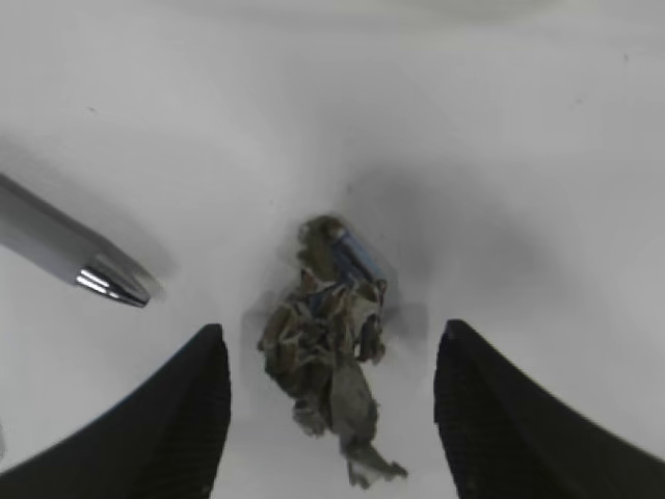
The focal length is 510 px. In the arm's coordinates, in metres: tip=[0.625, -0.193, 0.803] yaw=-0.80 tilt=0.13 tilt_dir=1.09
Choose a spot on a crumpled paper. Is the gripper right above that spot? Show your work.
Crumpled paper: at (312, 353)
Going straight down, the gripper lands at: (329, 336)
Offset right in the picture ≈ -0.004 m
Offset up in the picture ≈ 0.003 m
Picture right, in the arm's axes = (cos(yaw), sin(yaw)) = (cos(-0.80), sin(-0.80)) = (0.697, -0.717)
Picture up, in the arm's axes = (-sin(yaw), cos(yaw)) = (0.717, 0.697)
Move = offset right × picture right + offset up × picture up = -0.004 × (0.697, -0.717) + 0.003 × (0.717, 0.697) = (-0.001, 0.005) m
Goal = tip + move = (0.625, -0.193) + (-0.001, 0.005) = (0.624, -0.188) m
Distance to move = √((-0.001)² + 0.005²) = 0.005 m
Lined up (within 0.02 m)? 0.005 < 0.02, so yes
